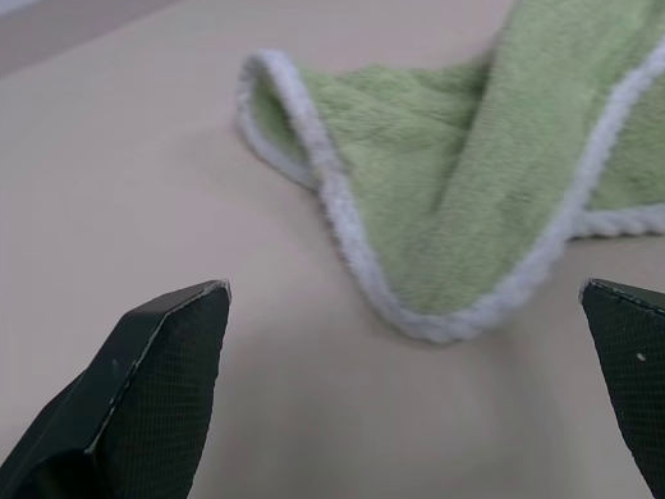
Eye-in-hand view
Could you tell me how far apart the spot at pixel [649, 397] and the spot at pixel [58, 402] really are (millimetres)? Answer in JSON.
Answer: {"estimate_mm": 85}
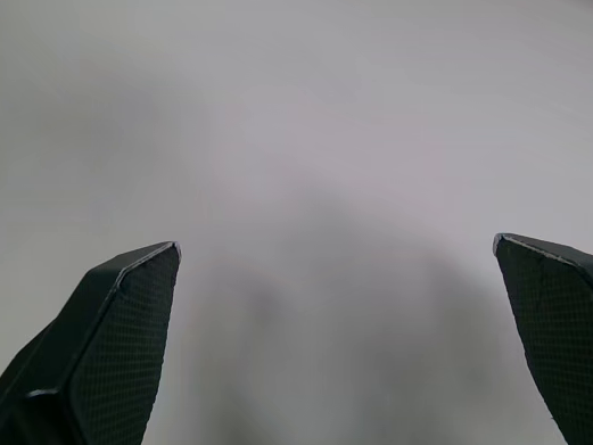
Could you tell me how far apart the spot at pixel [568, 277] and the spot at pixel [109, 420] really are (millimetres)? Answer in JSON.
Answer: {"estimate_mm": 76}
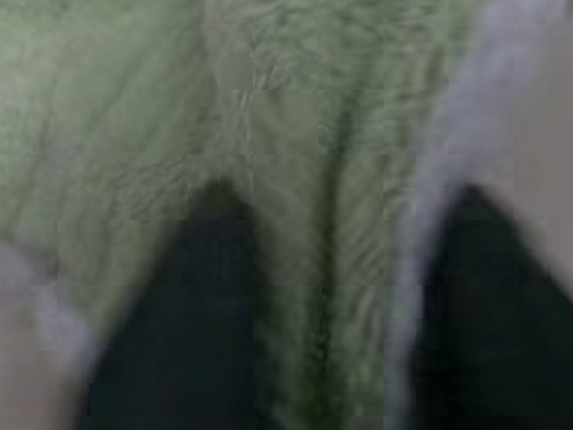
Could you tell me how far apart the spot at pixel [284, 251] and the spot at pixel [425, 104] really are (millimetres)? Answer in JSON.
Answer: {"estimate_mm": 19}
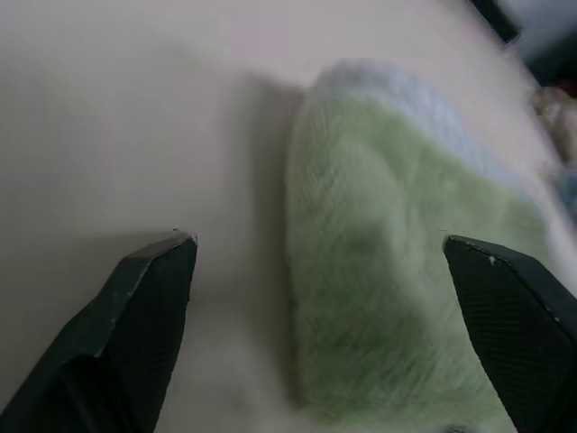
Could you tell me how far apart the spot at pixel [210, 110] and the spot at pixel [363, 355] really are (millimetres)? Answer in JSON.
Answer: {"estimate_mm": 94}
